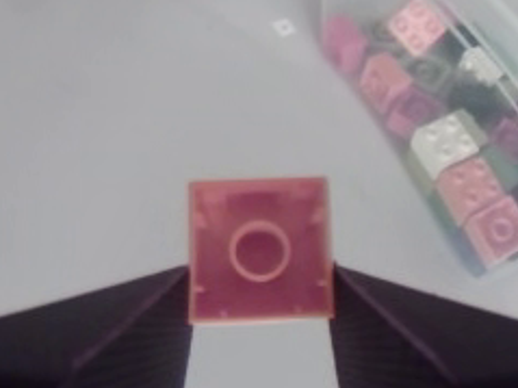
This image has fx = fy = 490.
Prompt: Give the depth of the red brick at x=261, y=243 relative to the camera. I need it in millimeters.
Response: 102 mm

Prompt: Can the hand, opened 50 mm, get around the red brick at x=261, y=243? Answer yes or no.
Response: yes

